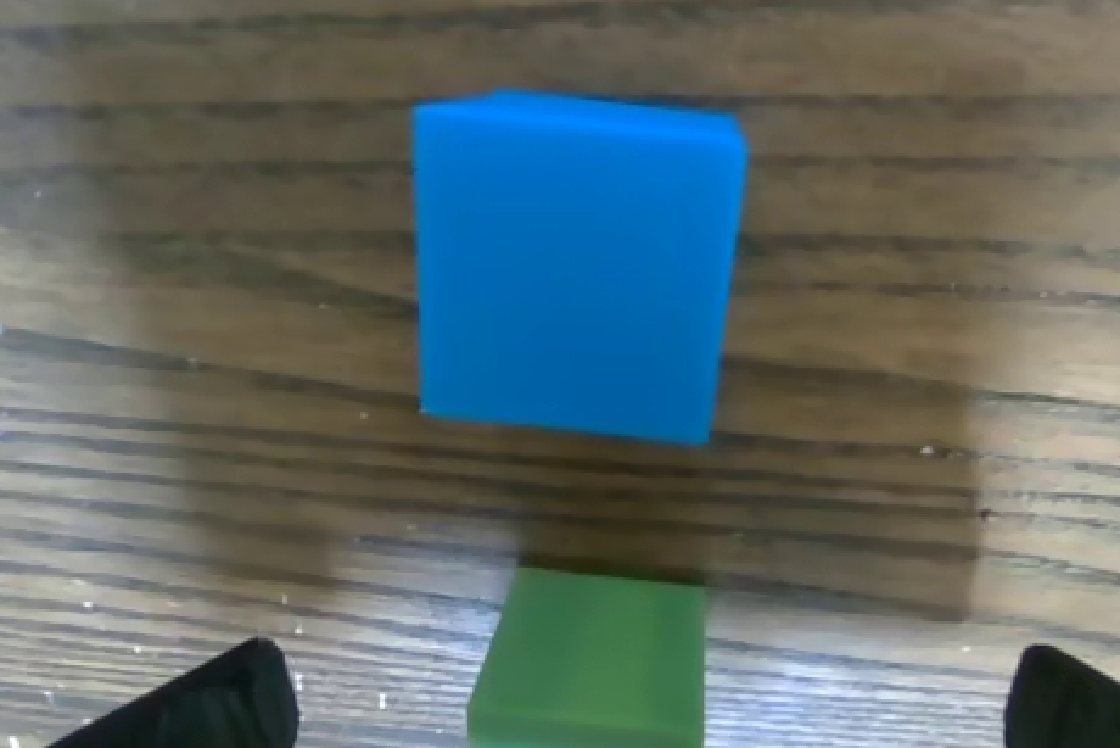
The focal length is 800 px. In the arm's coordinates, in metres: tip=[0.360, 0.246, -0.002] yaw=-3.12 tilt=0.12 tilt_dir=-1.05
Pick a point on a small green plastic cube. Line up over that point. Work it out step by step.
Small green plastic cube: at (592, 710)
Spot straight below the gripper: (646, 684)
Error right in the image ≈ -0.005 m
Error up in the image ≈ 0.005 m (measured in the arm's xy plane; from this camera angle, the point appears below the landing spot)
Image right, in the arm's axes = (cos(yaw), sin(yaw)) = (cos(-3.12), sin(-3.12)) = (-1.000, -0.022)
Image up, in the arm's axes = (-sin(yaw), cos(yaw)) = (0.022, -1.000)
Move = error right × image right + error up × image up = -0.005 × (-1.000, -0.022) + 0.005 × (0.022, -1.000) = (0.005, -0.005) m
New position = tip + move = (0.360, 0.246) + (0.005, -0.005) = (0.365, 0.241) m
Distance to move = √(0.005² + (-0.005)²) = 0.007 m
Lined up to begin with (within 0.02 m)? 0.007 < 0.02, so yes
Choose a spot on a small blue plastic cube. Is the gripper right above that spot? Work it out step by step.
Small blue plastic cube: at (578, 264)
Spot straight below the gripper: (646, 684)
Error right in the image ≈ -0.006 m
Error up in the image ≈ 0.055 m
Image right, in the arm's axes = (cos(yaw), sin(yaw)) = (cos(-3.12), sin(-3.12)) = (-1.000, -0.022)
Image up, in the arm's axes = (-sin(yaw), cos(yaw)) = (0.022, -1.000)
Move = error right × image right + error up × image up = -0.006 × (-1.000, -0.022) + 0.055 × (0.022, -1.000) = (0.007, -0.055) m
New position = tip + move = (0.360, 0.246) + (0.007, -0.055) = (0.367, 0.191) m
Distance to move = √(0.007² + (-0.055)²) = 0.055 m
Lined up (within 0.02 m)? 0.055 ≥ 0.02, so no
